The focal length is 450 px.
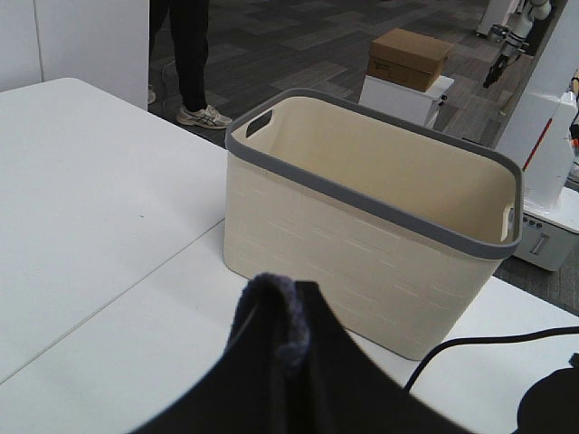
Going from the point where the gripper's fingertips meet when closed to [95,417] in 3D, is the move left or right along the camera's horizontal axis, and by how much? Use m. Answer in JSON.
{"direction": "left", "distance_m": 0.189}

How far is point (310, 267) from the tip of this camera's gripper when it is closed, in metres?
0.444

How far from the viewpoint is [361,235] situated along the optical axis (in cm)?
50.3

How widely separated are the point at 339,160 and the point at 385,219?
0.278m

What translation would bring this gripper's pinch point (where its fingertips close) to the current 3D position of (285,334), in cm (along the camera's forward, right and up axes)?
(-2.9, 0.0, 0.4)

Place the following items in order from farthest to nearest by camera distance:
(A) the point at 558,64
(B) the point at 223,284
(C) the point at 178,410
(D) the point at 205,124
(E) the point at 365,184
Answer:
(D) the point at 205,124
(A) the point at 558,64
(E) the point at 365,184
(B) the point at 223,284
(C) the point at 178,410

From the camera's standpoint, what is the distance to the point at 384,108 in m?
2.049

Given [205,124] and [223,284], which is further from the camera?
[205,124]

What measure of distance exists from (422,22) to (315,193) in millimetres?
5390

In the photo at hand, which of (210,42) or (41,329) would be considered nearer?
(41,329)

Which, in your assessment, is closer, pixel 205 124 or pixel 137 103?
pixel 137 103

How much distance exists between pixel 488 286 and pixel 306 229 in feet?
1.187

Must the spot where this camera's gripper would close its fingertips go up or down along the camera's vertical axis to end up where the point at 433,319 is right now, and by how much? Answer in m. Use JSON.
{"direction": "down", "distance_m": 0.108}

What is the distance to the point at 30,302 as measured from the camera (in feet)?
1.775

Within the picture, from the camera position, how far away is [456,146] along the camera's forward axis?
648 millimetres

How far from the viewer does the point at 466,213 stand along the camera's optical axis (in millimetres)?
670

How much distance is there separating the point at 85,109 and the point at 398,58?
1.388 metres

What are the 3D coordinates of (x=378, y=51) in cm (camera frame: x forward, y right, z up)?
(194.7, 39.4, 63.2)

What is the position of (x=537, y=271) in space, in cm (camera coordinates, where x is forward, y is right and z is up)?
(201.4, 111.7, -33.2)

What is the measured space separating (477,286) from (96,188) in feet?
1.936

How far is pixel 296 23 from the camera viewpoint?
4494 mm

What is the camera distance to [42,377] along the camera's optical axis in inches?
18.46

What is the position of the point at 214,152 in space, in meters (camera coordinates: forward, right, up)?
(0.901, -0.147, 0.091)

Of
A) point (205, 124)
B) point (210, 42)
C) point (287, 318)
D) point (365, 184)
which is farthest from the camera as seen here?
point (210, 42)

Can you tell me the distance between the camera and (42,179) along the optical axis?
2.419 ft

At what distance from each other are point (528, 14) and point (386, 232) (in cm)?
160.2

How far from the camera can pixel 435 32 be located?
4.957 m
